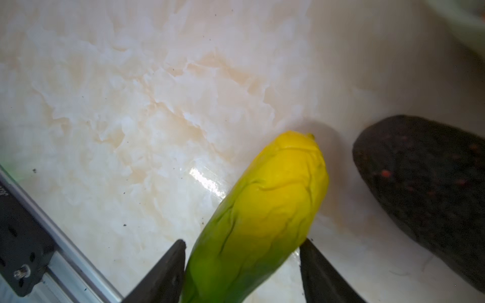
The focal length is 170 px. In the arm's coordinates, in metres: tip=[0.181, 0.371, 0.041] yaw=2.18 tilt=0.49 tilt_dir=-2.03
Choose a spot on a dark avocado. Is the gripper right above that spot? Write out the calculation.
Dark avocado: at (425, 183)
Where the gripper would land: (239, 248)
Error right in the image ≈ 0.074 m
Error up in the image ≈ 0.040 m
Image right, in the arm's axes = (cos(yaw), sin(yaw)) = (cos(2.18), sin(2.18)) = (-0.572, 0.820)
Image up, in the arm's axes = (-sin(yaw), cos(yaw)) = (-0.820, -0.572)
Move = error right × image right + error up × image up = 0.074 × (-0.572, 0.820) + 0.040 × (-0.820, -0.572) = (-0.075, 0.038) m
New position = tip + move = (0.181, 0.371) + (-0.075, 0.038) = (0.106, 0.409) m
Distance to move = √((-0.075)² + 0.038²) = 0.084 m
Lined up (within 0.02 m)? 0.084 ≥ 0.02, so no
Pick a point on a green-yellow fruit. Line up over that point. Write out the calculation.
Green-yellow fruit: at (262, 210)
Where the gripper would land: (239, 248)
Error right in the image ≈ 0.013 m
Error up in the image ≈ 0.026 m
Image right, in the arm's axes = (cos(yaw), sin(yaw)) = (cos(2.18), sin(2.18)) = (-0.572, 0.820)
Image up, in the arm's axes = (-sin(yaw), cos(yaw)) = (-0.820, -0.572)
Move = error right × image right + error up × image up = 0.013 × (-0.572, 0.820) + 0.026 × (-0.820, -0.572) = (-0.029, -0.004) m
New position = tip + move = (0.181, 0.371) + (-0.029, -0.004) = (0.152, 0.367) m
Distance to move = √((-0.029)² + (-0.004)²) = 0.029 m
Lined up before the move (within 0.02 m)? 0.029 ≥ 0.02, so no
